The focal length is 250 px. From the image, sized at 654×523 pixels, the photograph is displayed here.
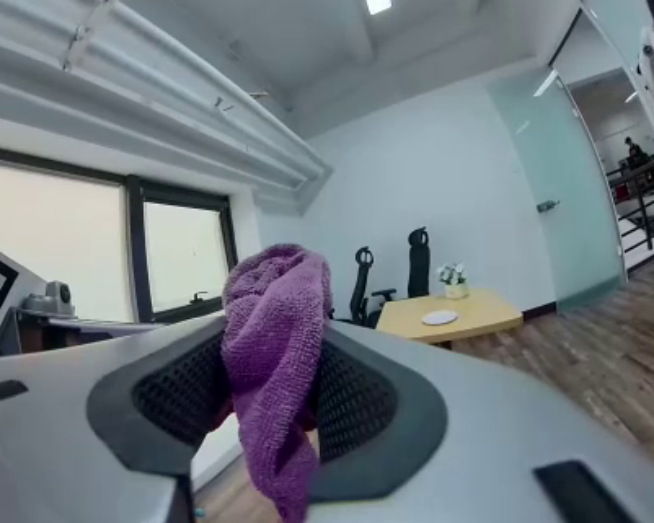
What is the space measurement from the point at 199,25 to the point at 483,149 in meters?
3.007

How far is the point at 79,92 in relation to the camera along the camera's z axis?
0.607 m

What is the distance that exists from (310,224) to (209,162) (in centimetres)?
152.9

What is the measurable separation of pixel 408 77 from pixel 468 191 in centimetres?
143.9

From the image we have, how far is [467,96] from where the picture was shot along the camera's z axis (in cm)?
215.0

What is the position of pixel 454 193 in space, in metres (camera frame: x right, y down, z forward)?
(1.279, -0.620, 2.336)

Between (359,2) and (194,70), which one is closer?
(194,70)

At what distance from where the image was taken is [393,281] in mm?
2631

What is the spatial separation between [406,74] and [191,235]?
2854mm

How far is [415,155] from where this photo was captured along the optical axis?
94.94 inches

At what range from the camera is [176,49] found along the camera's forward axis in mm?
645

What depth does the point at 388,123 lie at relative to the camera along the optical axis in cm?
245.5

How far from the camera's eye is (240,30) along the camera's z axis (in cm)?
156.7

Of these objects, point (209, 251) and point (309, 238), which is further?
point (309, 238)

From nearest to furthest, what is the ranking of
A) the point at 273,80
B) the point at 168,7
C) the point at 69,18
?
1. the point at 69,18
2. the point at 168,7
3. the point at 273,80

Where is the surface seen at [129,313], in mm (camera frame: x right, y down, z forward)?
(-1099, 362, 1159)

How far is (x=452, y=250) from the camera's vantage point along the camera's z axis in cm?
240.3

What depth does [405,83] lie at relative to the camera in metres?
2.344

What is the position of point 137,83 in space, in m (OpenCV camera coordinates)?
(-0.841, -0.783, 0.710)

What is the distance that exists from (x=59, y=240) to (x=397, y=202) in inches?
107.96

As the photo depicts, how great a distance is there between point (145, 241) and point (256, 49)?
2255 millimetres

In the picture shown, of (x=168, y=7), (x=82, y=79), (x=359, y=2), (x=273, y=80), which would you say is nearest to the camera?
(x=82, y=79)

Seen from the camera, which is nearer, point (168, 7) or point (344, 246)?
point (168, 7)
